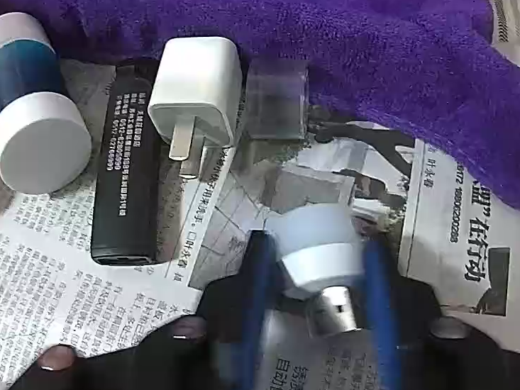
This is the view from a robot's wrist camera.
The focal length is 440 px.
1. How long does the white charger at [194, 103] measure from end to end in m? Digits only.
0.047
